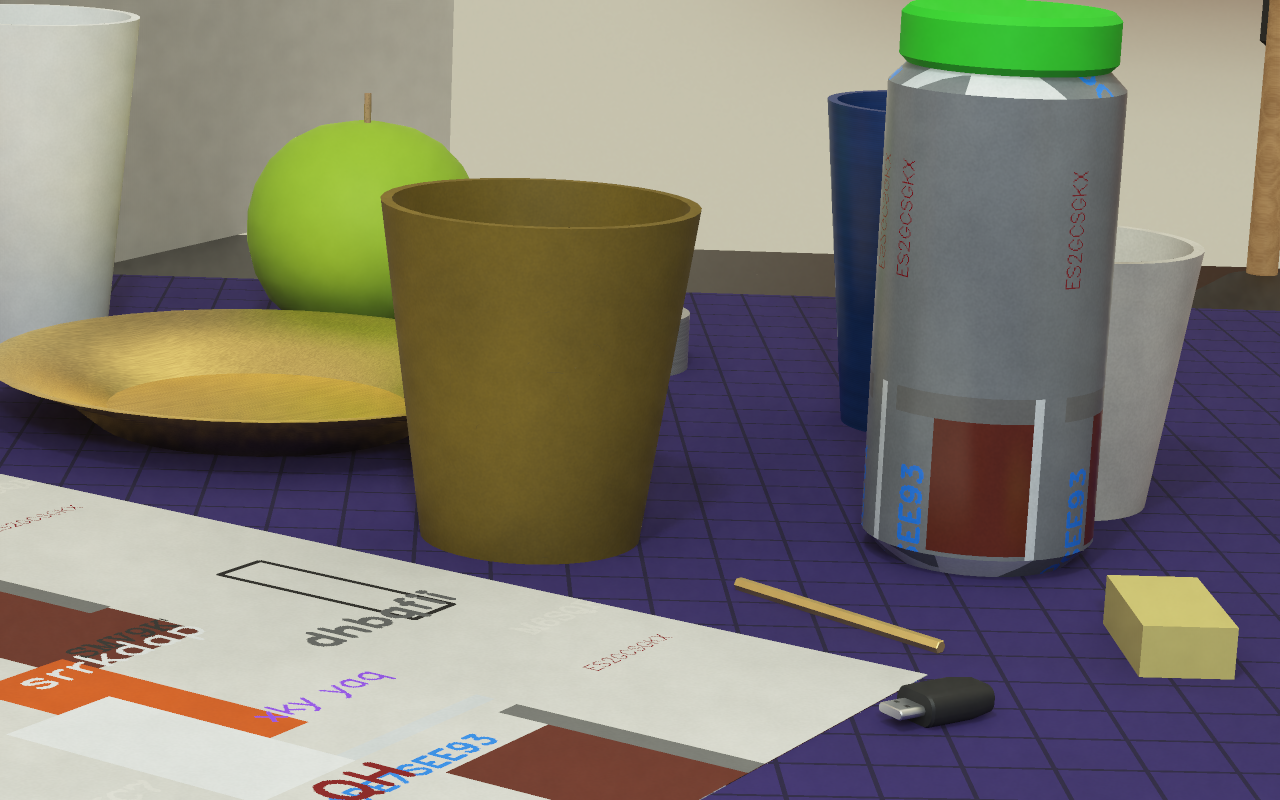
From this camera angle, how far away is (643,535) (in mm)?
817

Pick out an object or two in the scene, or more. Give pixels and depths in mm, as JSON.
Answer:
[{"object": "cup", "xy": [535, 358], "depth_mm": 764}]

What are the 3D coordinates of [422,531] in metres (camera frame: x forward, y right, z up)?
(0.803, -0.058, -0.035)

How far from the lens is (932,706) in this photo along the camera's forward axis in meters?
0.66

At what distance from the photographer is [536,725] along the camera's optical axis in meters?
0.66

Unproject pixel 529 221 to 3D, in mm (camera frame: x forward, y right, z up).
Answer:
(832, -31, 50)

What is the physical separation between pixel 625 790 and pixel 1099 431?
0.23 metres

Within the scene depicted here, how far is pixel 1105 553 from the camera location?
81.9 cm

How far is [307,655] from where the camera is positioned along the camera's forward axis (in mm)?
699

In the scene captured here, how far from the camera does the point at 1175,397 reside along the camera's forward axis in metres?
1.02

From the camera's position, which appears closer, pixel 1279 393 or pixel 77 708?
pixel 77 708

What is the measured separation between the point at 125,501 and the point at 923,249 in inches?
9.13

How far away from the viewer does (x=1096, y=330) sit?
2.570ft

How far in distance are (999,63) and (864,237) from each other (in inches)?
7.02

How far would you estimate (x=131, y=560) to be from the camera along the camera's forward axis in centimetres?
77.1

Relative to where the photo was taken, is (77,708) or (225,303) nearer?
(77,708)

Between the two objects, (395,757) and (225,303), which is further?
(225,303)

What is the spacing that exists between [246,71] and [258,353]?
4410 millimetres
